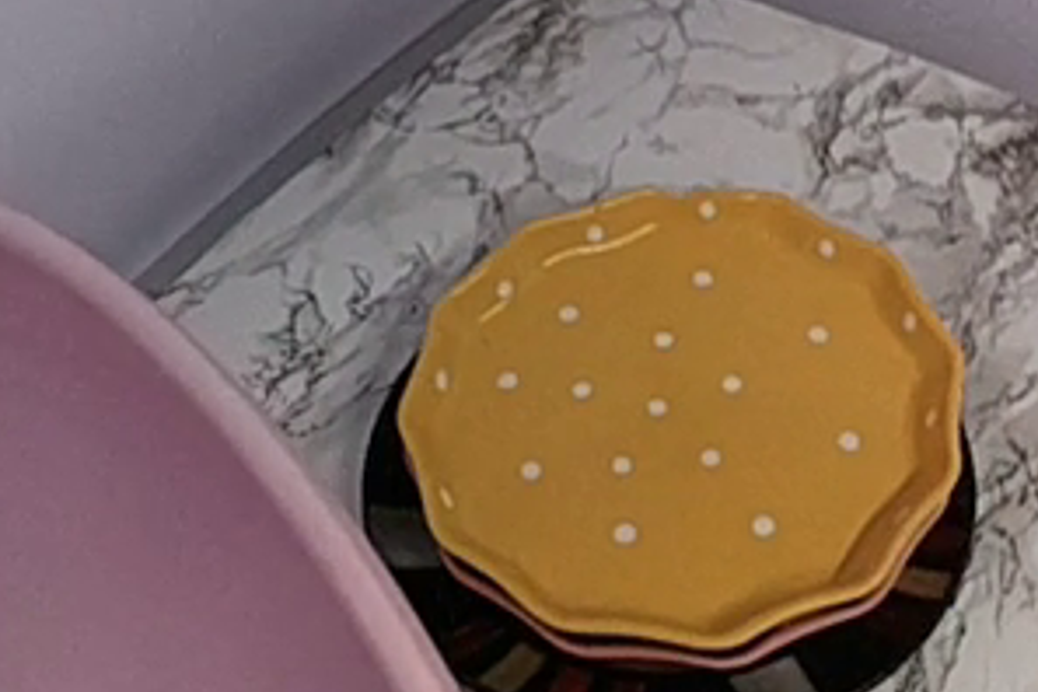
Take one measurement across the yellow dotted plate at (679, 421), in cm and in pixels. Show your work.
Real span ≈ 19.3 cm
Edges: (400, 421), (959, 421)
Span in pixels = 959 - 400 = 559 px
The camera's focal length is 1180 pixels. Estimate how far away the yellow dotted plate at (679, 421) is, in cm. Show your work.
Depth = focal length × real span / span in pixels = 1180 × 19.3 / 559 = 40.7 cm
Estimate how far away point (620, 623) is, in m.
0.366
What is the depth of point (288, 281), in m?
0.523
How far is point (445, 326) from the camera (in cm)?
43.1
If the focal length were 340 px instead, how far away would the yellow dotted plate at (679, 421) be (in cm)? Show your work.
Depth = focal length × real span / span in pixels = 340 × 19.3 / 559 = 11.7 cm
